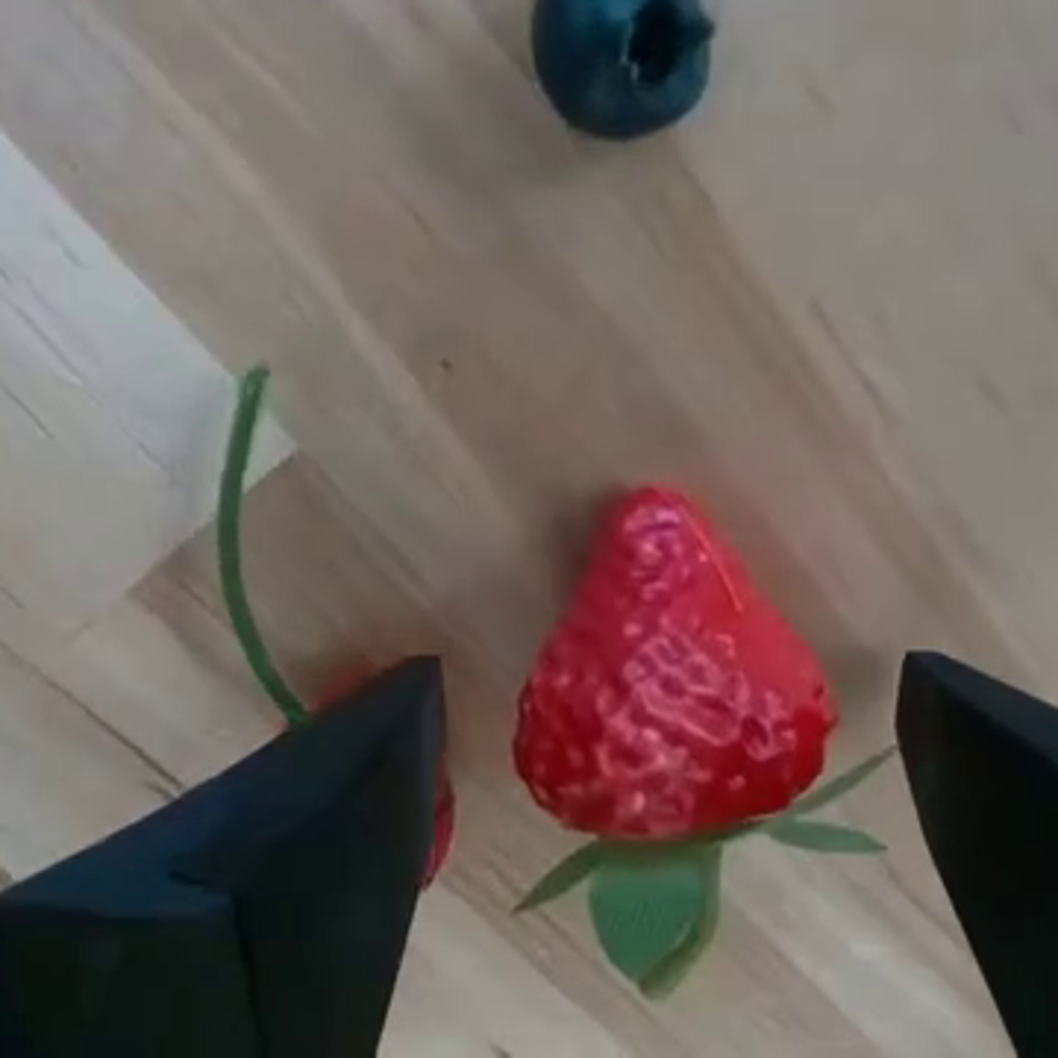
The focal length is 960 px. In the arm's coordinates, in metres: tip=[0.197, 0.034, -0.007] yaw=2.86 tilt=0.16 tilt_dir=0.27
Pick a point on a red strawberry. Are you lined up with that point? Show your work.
Red strawberry: at (662, 648)
Going straight down, the gripper lands at: (685, 692)
Offset right in the picture ~ -0.002 m
Offset up in the picture ~ 0.012 m
Picture right, in the arm's axes = (cos(yaw), sin(yaw)) = (cos(2.86), sin(2.86)) = (-0.961, 0.278)
Picture up, in the arm's axes = (-sin(yaw), cos(yaw)) = (-0.278, -0.961)
Move = offset right * picture right + offset up * picture up = -0.002 * (-0.961, 0.278) + 0.012 * (-0.278, -0.961) = (-0.001, -0.012) m
Target = tip + move = (0.197, 0.034) + (-0.001, -0.012) = (0.196, 0.022) m
Length of the move = sqrt((-0.001)**2 + (-0.012)**2) = 0.012 m
Lined up (within 0.02 m)? 0.012 < 0.02, so yes
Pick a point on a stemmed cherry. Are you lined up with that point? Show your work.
Stemmed cherry: at (230, 545)
Going straight down, the gripper lands at: (685, 692)
Offset right in the picture ~ -0.055 m
Offset up in the picture ~ 0.013 m
Picture right, in the arm's axes = (cos(yaw), sin(yaw)) = (cos(2.86), sin(2.86)) = (-0.961, 0.278)
Picture up, in the arm's axes = (-sin(yaw), cos(yaw)) = (-0.278, -0.961)
Move = offset right * picture right + offset up * picture up = -0.055 * (-0.961, 0.278) + 0.013 * (-0.278, -0.961) = (0.049, -0.028) m
Target = tip + move = (0.197, 0.034) + (0.049, -0.028) = (0.246, 0.006) m
Length of the move = sqrt(0.049**2 + (-0.028)**2) = 0.056 m
Lined up (within 0.02 m)? 0.056 >= 0.02, so no
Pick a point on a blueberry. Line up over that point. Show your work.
Blueberry: at (621, 54)
Going straight down, the gripper lands at: (685, 692)
Offset right in the picture ~ -0.007 m
Offset up in the picture ~ 0.065 m
Picture right, in the arm's axes = (cos(yaw), sin(yaw)) = (cos(2.86), sin(2.86)) = (-0.961, 0.278)
Picture up, in the arm's axes = (-sin(yaw), cos(yaw)) = (-0.278, -0.961)
Move = offset right * picture right + offset up * picture up = -0.007 * (-0.961, 0.278) + 0.065 * (-0.278, -0.961) = (-0.011, -0.064) m
Target = tip + move = (0.197, 0.034) + (-0.011, -0.064) = (0.186, -0.030) m
Length of the move = sqrt((-0.011)**2 + (-0.064)**2) = 0.065 m
Lined up before moving (within 0.02 m)? 0.065 >= 0.02, so no
